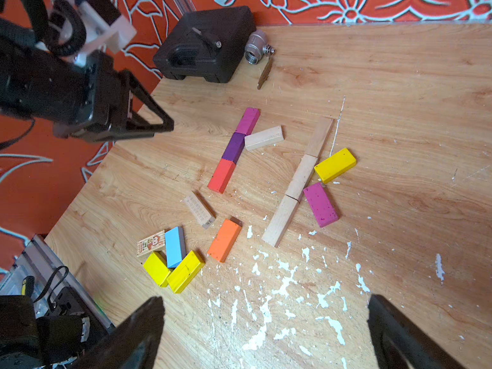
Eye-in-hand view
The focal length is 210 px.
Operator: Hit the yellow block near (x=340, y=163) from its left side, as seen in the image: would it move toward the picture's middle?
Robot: no
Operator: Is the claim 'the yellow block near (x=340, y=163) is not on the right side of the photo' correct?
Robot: no
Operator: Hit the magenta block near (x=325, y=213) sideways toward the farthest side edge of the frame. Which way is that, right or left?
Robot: left
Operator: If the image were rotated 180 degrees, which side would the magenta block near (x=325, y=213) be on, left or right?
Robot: left
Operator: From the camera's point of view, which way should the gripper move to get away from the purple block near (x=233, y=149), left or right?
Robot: right
